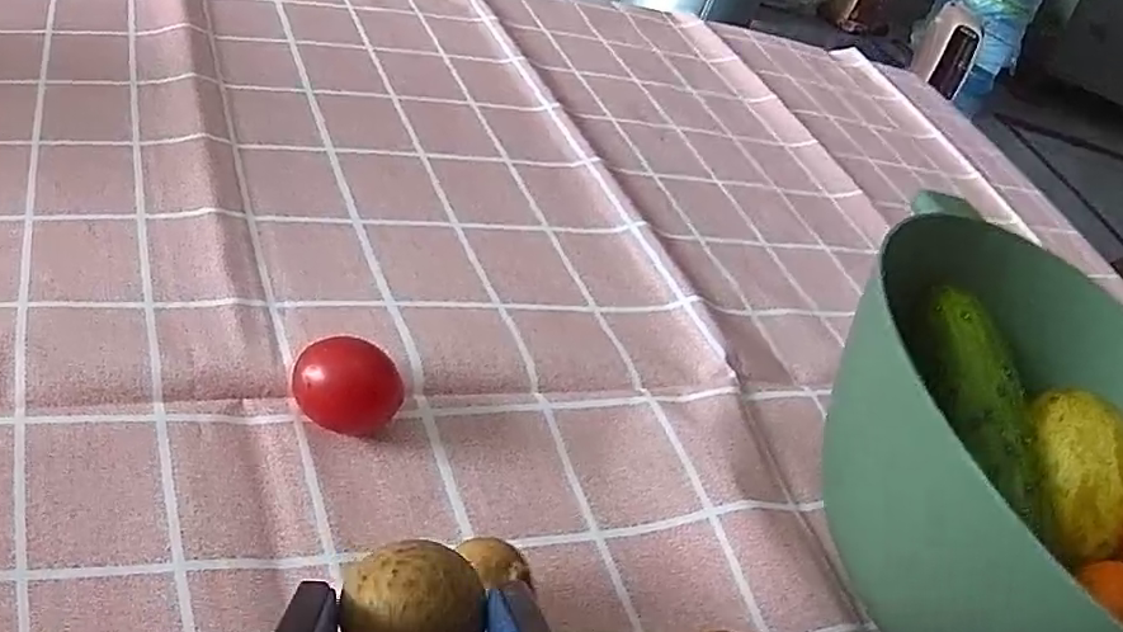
### I'm trying to figure out if the small brown round fruit or the bowl is closer to the camera. Which?
Options: the bowl | the small brown round fruit
the small brown round fruit

### What would you say the width of the red cherry tomato is?
Options: 1.6cm | 3.1cm
3.1cm

### Tell me how far into the scene the red cherry tomato sits, measured from the camera.
Options: 24.9cm | 48.4cm | 93.9cm
24.9cm

